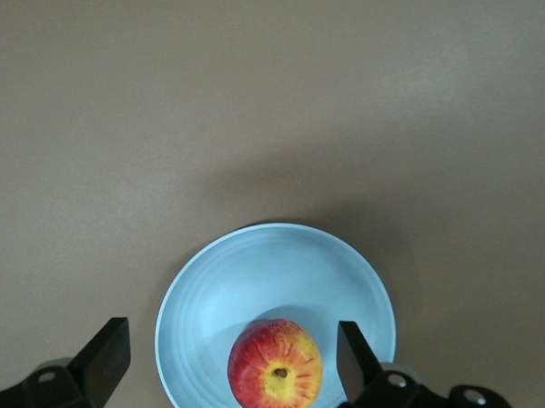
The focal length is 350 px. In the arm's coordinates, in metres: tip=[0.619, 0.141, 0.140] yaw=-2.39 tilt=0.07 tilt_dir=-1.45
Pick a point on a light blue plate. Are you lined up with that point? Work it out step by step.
Light blue plate: at (291, 272)
Spot straight below the gripper: (238, 275)
Offset right in the image: about 0.046 m
Offset up in the image: about 0.001 m
Image right, in the arm's axes = (cos(yaw), sin(yaw)) = (cos(-2.39), sin(-2.39)) = (-0.731, -0.683)
Image up, in the arm's axes = (-sin(yaw), cos(yaw)) = (0.683, -0.731)
Move = offset right * image right + offset up * image up = 0.046 * (-0.731, -0.683) + 0.001 * (0.683, -0.731) = (-0.033, -0.032) m
Goal = tip + move = (0.619, 0.141) + (-0.033, -0.032) = (0.586, 0.109) m
Distance to move = sqrt((-0.033)^2 + (-0.032)^2) = 0.046 m
Lined up (within 0.02 m)? 0.046 >= 0.02, so no
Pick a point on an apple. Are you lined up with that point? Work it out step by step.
Apple: at (275, 365)
Spot straight below the gripper: (238, 275)
Offset right in the image: about 0.026 m
Offset up in the image: about -0.056 m
Image right, in the arm's axes = (cos(yaw), sin(yaw)) = (cos(-2.39), sin(-2.39)) = (-0.731, -0.683)
Image up, in the arm's axes = (-sin(yaw), cos(yaw)) = (0.683, -0.731)
Move = offset right * image right + offset up * image up = 0.026 * (-0.731, -0.683) + (-0.056) * (0.683, -0.731) = (-0.057, 0.023) m
Goal = tip + move = (0.619, 0.141) + (-0.057, 0.023) = (0.562, 0.164) m
Distance to move = sqrt((-0.057)^2 + 0.023^2) = 0.061 m
Lined up (within 0.02 m)? 0.061 >= 0.02, so no
